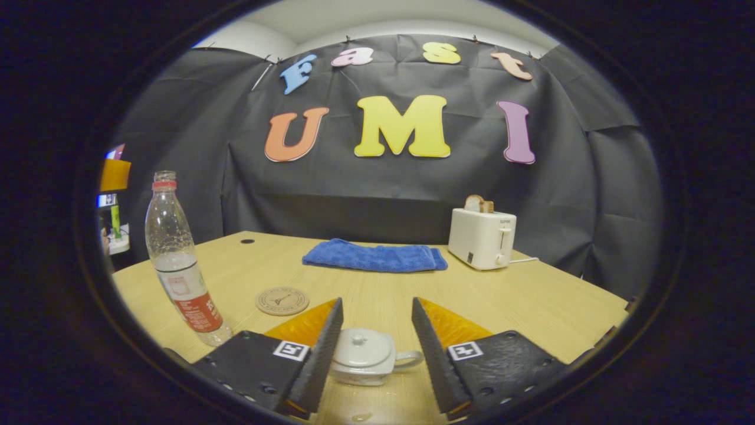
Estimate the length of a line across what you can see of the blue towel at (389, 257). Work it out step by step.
Real span ≈ 37.8 cm
Edges: (310, 251), (446, 262)
Apparent span = √((446 − 310)² + (262 − 251)²) = 136 px
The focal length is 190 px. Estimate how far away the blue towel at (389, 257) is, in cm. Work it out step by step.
Depth = focal length × real span ÷ apparent span = 190 × 37.8 ÷ 136 = 52.8 cm
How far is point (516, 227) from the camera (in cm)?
64.1
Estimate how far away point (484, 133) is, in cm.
57.2
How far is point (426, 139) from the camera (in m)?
0.65
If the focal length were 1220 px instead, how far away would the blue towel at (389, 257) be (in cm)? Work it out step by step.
Depth = focal length × real span ÷ apparent span = 1220 × 37.8 ÷ 136 = 339.1 cm
